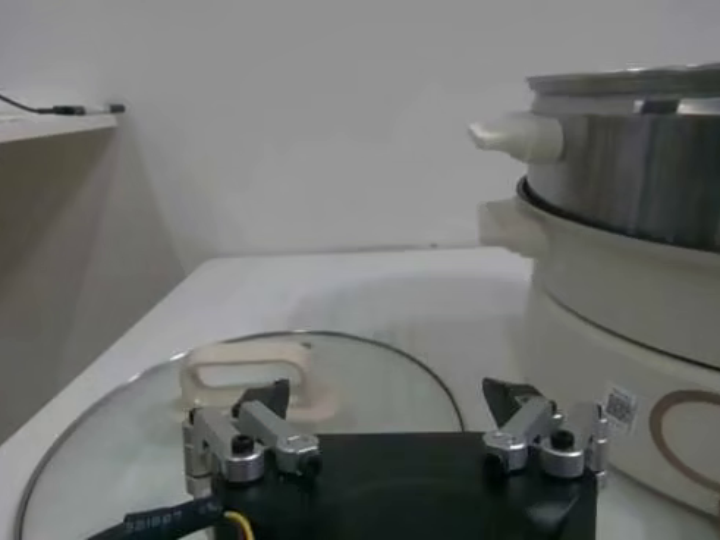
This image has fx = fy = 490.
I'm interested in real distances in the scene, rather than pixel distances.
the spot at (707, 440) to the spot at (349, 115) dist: 0.532 m
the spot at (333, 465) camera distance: 0.155 m
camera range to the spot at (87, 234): 0.733 m
